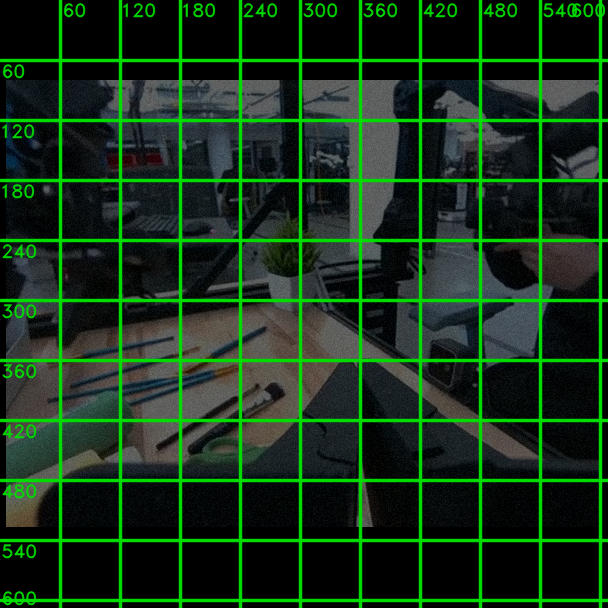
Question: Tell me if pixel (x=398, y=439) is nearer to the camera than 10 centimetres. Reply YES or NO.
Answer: YES.

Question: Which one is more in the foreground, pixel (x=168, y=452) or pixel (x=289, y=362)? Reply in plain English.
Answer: Comparing pixel (x=168, y=452) and pixel (x=289, y=362), the smaller distance from the camera belongs to pixel (x=168, y=452).

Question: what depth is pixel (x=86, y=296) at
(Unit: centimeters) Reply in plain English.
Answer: The estimated depth of pixel (x=86, y=296) from the camera is 34.4 centimetres.

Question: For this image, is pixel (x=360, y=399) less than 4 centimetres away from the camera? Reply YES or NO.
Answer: NO.

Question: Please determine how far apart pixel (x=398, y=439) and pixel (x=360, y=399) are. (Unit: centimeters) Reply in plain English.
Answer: The distance of pixel (x=398, y=439) from pixel (x=360, y=399) is about 1.7 centimetres.

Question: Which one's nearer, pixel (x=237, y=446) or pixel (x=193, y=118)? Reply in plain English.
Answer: Comparing pixel (x=237, y=446) with pixel (x=193, y=118), the nearer to the camera is pixel (x=237, y=446).

